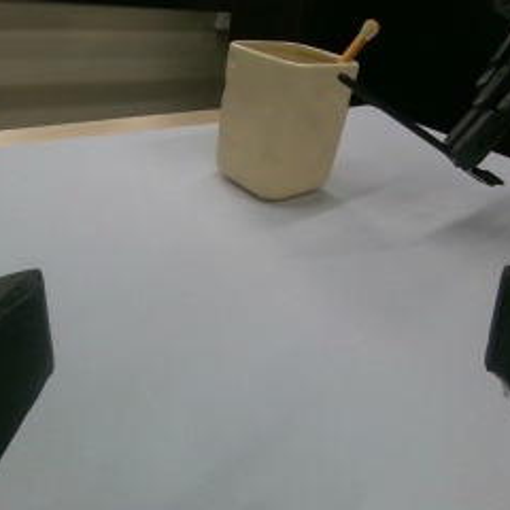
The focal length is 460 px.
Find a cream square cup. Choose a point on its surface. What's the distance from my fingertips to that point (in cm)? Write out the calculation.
Where the fingertips would meet: at (263, 285), depth ~ 11.4 cm
Cream square cup: at (283, 109), depth ~ 33.5 cm
Ahead = object depth - fingertip depth = 33.5 - 11.4 = 22.1 cm
Right of the fingertips ~ 3.4 cm
Down from the fingertips ~ -11.4 cm
Distance = sqrt(ahead**2 + right**2 + down**2) = sqrt(22.1**2 + 3.4**2 + (-11.4)**2) = 25.1 cm
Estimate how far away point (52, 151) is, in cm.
41.4
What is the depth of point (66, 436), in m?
0.183
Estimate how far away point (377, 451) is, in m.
0.195
